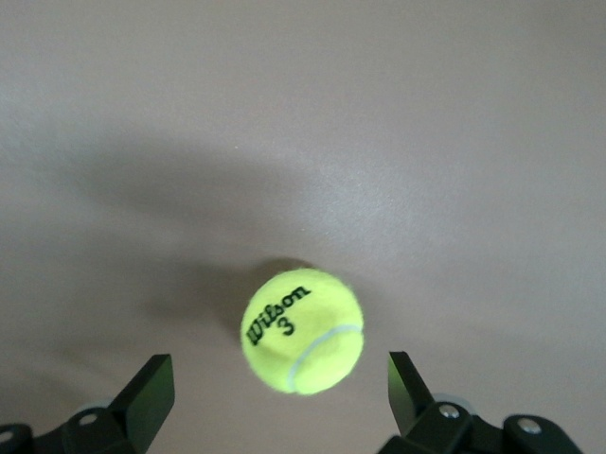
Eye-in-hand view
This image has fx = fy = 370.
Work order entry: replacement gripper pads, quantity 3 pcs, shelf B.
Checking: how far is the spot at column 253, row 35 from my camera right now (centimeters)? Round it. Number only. 22
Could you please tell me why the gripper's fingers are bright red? They're actually black, not red.
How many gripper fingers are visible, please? Two gripper fingers.
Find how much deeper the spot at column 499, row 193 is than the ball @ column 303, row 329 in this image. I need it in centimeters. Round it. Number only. 6
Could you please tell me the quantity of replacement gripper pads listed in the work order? 3 pcs
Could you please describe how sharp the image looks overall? The image is slightly soft and a little grainy.
